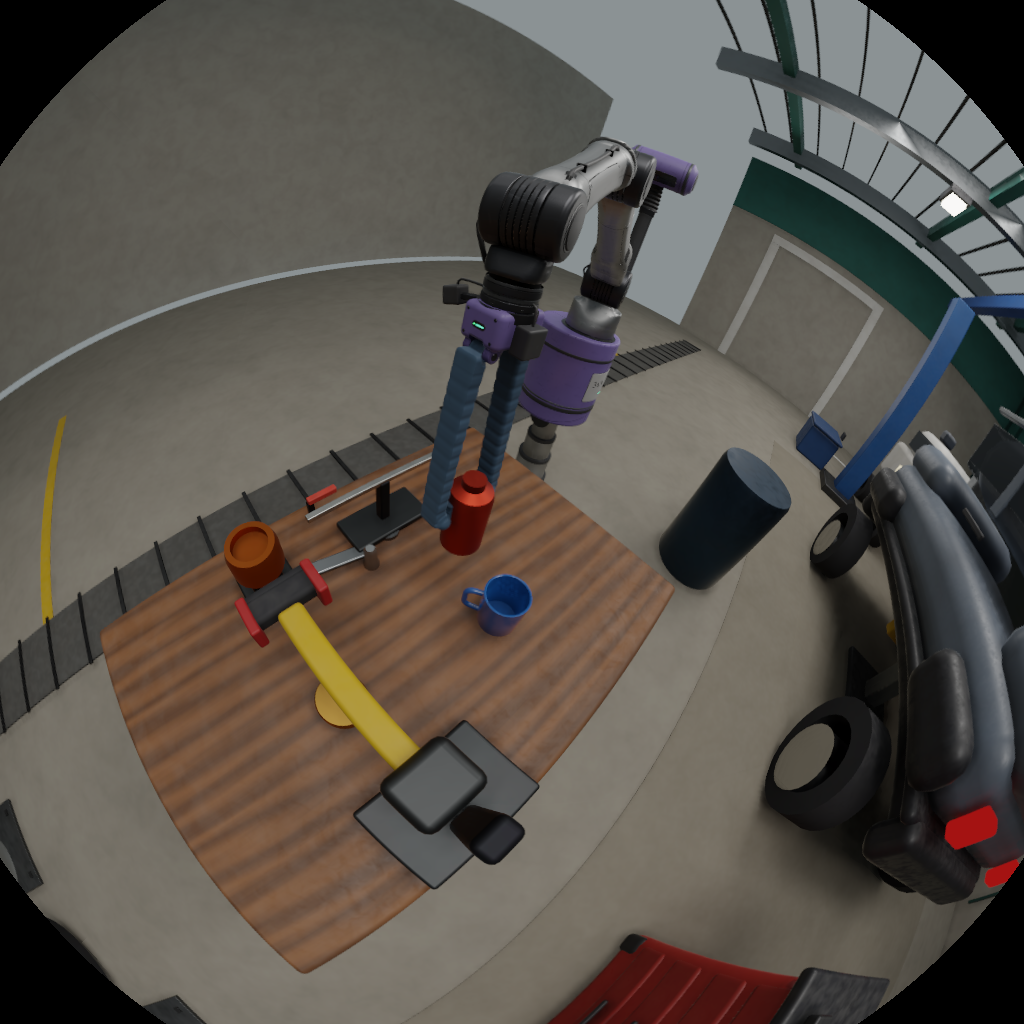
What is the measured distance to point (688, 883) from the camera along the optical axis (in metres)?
0.884

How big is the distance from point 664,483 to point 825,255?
750.3 centimetres

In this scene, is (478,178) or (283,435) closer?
(283,435)

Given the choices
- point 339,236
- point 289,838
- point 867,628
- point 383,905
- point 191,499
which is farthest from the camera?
point 339,236

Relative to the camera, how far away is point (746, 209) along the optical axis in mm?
4948

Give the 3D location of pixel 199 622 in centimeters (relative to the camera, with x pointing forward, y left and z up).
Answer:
(53.2, 61.9, -21.9)

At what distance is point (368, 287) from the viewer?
14.123 feet

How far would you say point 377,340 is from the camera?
10.404 ft

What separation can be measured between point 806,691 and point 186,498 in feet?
12.890

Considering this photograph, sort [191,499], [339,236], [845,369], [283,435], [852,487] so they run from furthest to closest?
[845,369], [339,236], [852,487], [283,435], [191,499]

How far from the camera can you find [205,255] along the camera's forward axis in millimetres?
3194

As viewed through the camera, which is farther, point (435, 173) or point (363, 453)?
point (435, 173)

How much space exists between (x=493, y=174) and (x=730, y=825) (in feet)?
33.020

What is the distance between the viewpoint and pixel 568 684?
0.670 m

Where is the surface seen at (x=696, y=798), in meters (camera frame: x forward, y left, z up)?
(1.181, -0.830, -1.290)

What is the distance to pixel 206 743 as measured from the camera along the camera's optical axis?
39.8 cm

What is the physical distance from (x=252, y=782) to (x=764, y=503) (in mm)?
2044

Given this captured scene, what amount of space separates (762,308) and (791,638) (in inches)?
297.47

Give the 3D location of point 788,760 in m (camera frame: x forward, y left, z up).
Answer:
(1.200, -1.384, -1.244)

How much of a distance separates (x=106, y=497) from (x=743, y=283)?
10.177 metres

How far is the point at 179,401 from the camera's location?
6.570ft

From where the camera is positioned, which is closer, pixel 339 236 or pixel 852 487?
pixel 852 487

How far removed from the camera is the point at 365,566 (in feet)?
2.377
